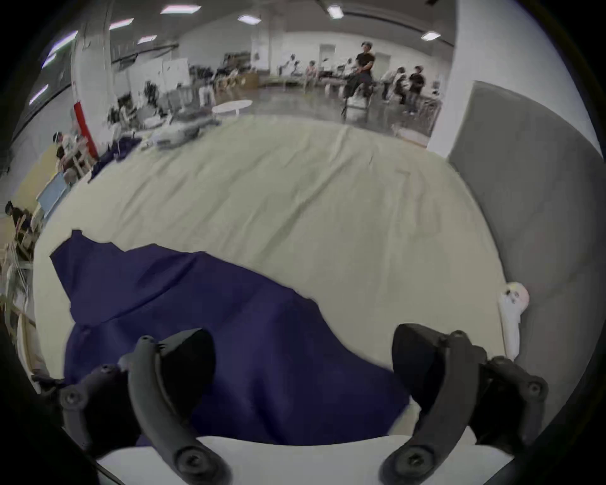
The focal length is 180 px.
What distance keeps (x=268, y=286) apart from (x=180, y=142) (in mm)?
587

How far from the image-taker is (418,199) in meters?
0.321

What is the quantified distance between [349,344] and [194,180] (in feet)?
1.351

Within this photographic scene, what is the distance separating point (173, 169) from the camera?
374mm

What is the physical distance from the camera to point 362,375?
0.457 ft

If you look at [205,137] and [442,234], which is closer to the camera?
[442,234]

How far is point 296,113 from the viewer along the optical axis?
2365 millimetres

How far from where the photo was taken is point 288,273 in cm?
21.5

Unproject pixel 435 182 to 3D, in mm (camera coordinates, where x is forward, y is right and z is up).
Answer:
(375, 349, 159)

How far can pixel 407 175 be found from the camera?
38.1 centimetres

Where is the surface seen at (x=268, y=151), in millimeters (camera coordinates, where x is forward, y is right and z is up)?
(411, -87, 231)

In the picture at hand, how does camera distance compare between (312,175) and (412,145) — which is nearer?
(312,175)

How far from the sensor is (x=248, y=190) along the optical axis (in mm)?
309

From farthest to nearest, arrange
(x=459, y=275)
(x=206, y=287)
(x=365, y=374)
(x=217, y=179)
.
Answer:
(x=217, y=179), (x=459, y=275), (x=206, y=287), (x=365, y=374)

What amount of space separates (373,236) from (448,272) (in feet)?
0.455

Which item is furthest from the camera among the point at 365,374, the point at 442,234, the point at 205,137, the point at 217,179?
the point at 205,137

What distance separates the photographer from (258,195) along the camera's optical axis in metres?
0.301

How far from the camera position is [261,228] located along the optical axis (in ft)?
0.838

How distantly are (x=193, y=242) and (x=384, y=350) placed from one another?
290 millimetres

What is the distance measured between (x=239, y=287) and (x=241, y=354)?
74 millimetres

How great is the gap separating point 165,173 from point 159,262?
31.7cm

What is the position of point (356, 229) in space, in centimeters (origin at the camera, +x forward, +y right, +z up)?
(26.1, 7.9, 2.1)

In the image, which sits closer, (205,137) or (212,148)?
(212,148)
